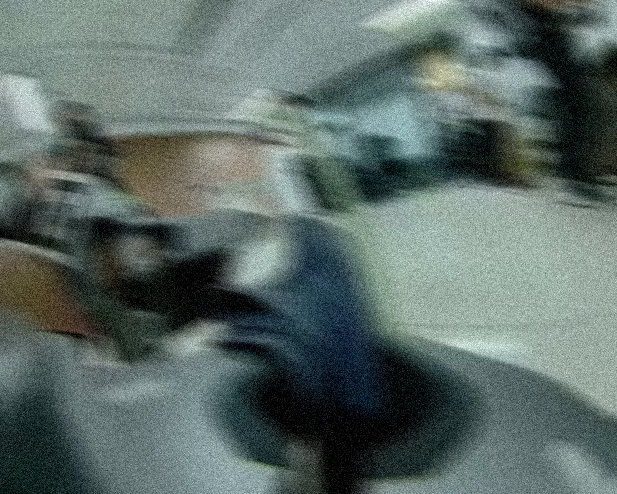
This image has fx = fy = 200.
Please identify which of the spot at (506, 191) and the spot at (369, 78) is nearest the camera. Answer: The spot at (506, 191)
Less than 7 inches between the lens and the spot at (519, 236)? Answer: Nope
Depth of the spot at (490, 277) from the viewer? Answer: 13.8 inches
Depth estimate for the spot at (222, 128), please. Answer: 170.9 inches
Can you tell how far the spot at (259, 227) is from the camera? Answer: 6.5 inches
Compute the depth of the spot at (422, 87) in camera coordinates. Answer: 95.9 inches
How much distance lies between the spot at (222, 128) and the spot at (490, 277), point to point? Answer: 218.2 inches
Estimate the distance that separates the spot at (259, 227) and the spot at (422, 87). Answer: 157.6 inches
